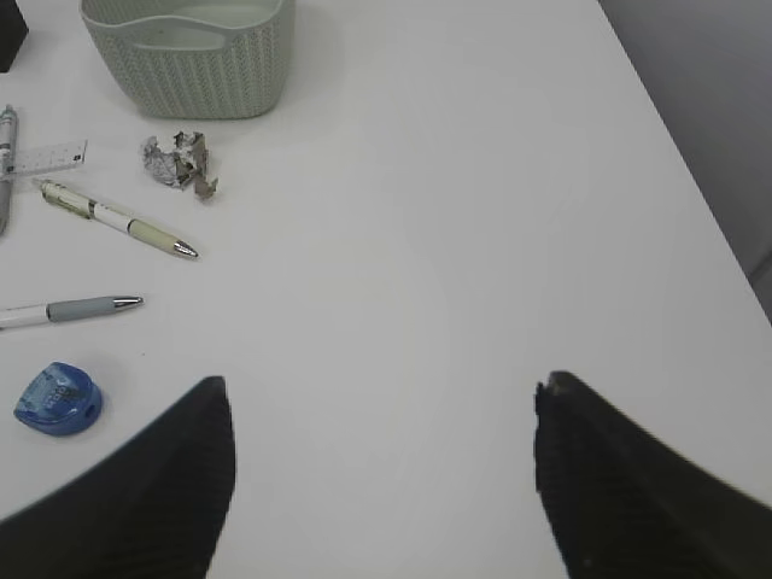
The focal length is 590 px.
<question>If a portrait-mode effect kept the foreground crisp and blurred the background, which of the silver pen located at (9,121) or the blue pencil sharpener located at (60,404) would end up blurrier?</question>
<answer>the silver pen</answer>
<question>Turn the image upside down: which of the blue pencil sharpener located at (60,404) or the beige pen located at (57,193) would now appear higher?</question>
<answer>the blue pencil sharpener</answer>
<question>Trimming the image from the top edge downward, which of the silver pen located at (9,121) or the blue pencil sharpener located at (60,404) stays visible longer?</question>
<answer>the blue pencil sharpener</answer>
